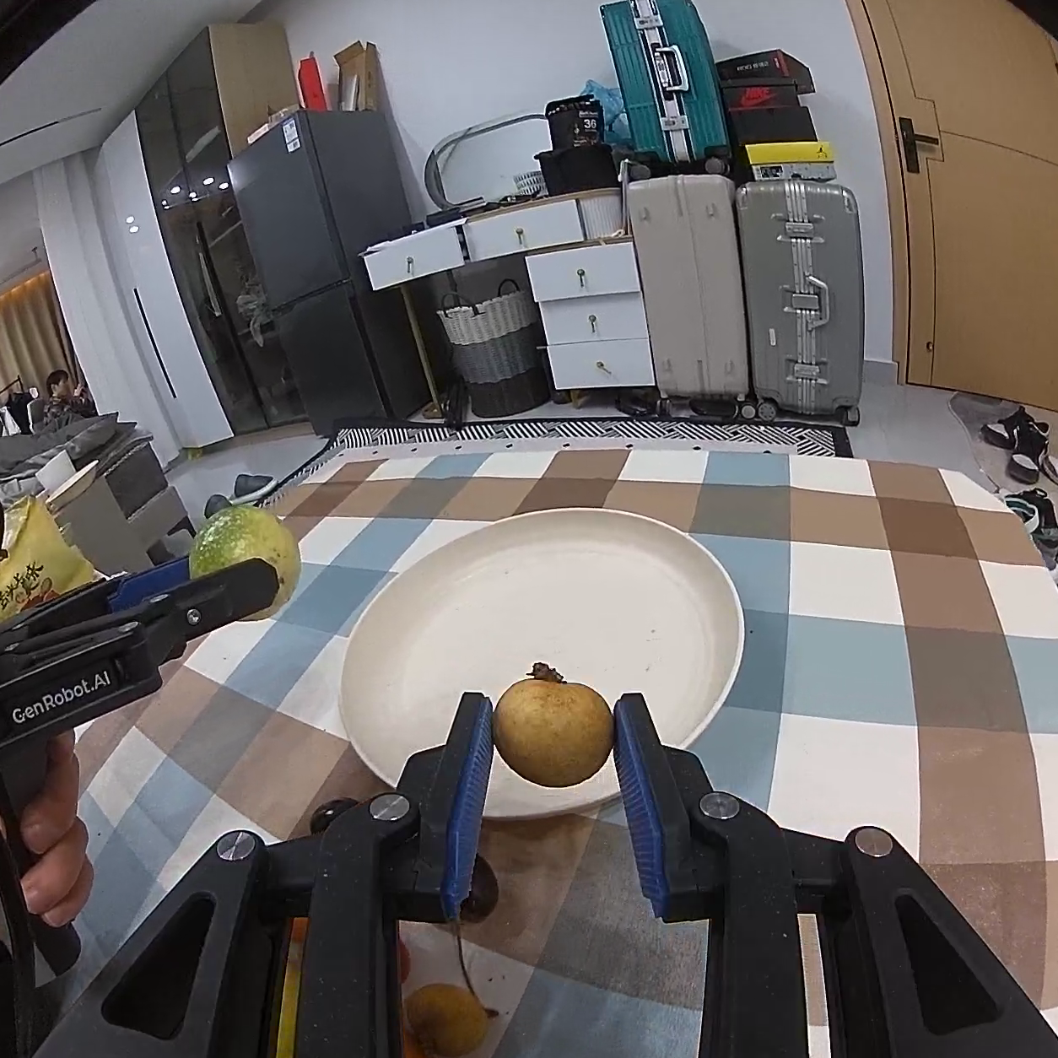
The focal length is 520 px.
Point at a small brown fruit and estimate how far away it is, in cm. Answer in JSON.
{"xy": [553, 734], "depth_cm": 10.8}
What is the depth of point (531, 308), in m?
1.610
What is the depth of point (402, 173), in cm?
159.3
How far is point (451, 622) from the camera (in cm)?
29.1
